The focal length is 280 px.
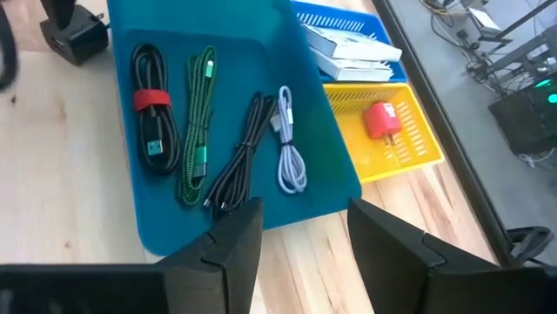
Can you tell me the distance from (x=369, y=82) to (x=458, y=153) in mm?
228

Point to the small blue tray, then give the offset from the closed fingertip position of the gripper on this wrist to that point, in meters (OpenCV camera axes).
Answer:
(349,17), offset (0.088, -0.218, 0.293)

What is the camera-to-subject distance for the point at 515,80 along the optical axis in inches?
108.83

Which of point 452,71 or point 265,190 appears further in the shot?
point 452,71

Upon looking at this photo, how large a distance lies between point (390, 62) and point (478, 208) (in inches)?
10.71

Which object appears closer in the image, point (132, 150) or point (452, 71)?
point (132, 150)

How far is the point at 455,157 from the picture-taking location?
463 mm

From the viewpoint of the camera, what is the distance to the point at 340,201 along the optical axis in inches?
10.83

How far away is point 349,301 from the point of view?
29.2 cm

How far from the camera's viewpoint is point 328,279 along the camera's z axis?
0.955ft

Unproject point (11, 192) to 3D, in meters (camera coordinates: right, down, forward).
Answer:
(-0.201, 0.025, 0.210)

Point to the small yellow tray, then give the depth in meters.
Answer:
[409,149], 0.387 meters

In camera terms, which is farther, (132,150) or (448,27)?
(448,27)

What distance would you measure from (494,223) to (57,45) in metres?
0.597

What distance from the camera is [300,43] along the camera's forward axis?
32.1 centimetres

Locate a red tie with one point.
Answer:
[151,98]

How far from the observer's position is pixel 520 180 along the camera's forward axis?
2.490 metres

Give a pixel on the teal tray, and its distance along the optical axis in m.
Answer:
[304, 149], 0.328 m

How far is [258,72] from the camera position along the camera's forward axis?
0.354 metres

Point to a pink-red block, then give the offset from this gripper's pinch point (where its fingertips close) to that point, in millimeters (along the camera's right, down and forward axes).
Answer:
(381, 119), offset (126, -70, 271)

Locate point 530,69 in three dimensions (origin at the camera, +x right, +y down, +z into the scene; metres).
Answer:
(2.383, -0.846, 2.675)

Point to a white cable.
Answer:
(289,157)

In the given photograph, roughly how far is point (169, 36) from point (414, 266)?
0.341 metres
